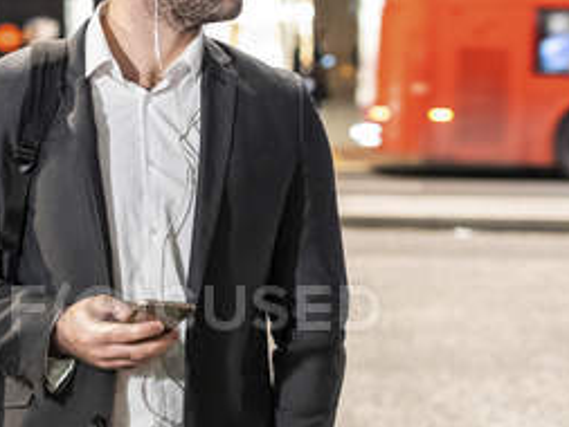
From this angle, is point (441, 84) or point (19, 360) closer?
point (19, 360)

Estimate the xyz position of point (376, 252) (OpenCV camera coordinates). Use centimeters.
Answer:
(72, 31, 999)

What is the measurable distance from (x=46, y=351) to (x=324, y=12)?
2812 centimetres

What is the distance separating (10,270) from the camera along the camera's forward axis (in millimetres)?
1880

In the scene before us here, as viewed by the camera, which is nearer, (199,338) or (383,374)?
(199,338)

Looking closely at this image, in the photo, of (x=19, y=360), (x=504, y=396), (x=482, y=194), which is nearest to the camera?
(x=19, y=360)

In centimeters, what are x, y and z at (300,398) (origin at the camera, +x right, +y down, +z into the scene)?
(2, 28, 192)

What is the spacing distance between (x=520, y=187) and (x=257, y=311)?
12.9m

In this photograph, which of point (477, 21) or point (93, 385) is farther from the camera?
point (477, 21)

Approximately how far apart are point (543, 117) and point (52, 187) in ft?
45.1

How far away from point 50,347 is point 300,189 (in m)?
0.47

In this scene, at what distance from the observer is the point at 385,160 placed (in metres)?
17.8

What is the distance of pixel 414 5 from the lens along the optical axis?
48.1ft

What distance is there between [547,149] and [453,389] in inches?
372

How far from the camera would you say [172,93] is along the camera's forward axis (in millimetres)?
1864

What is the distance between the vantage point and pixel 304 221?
6.44 feet

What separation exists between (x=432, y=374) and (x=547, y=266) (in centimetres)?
333

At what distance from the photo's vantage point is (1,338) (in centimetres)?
175

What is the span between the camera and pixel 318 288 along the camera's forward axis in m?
1.95

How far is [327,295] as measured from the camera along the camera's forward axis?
1.96 metres

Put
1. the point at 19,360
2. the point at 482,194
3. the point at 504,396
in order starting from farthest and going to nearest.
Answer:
the point at 482,194 > the point at 504,396 > the point at 19,360

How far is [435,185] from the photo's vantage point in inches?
583

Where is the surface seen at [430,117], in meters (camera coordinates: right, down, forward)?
(1.70, -1.12, 14.94)
